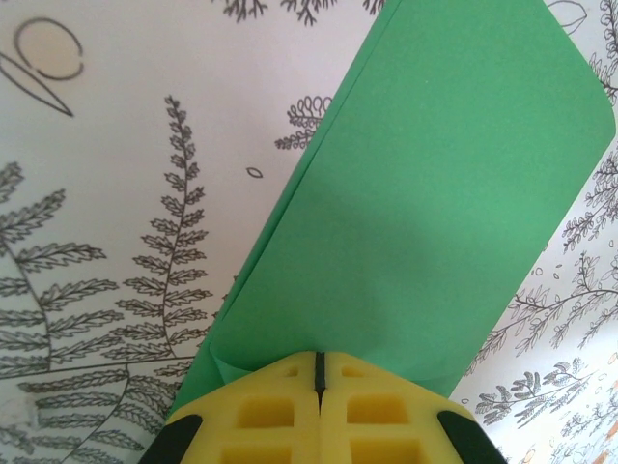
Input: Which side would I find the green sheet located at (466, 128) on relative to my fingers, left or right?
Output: Right for the green sheet located at (466, 128).
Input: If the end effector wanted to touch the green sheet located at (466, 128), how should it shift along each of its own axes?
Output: It's 1.4 in to the right, 2.2 in up and 0.9 in forward.
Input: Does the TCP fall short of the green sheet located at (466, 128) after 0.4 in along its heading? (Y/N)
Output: Y
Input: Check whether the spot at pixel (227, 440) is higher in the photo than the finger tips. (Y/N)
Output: N.
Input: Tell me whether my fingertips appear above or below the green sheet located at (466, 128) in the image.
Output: The fingertips appear below the green sheet located at (466, 128) in the image.
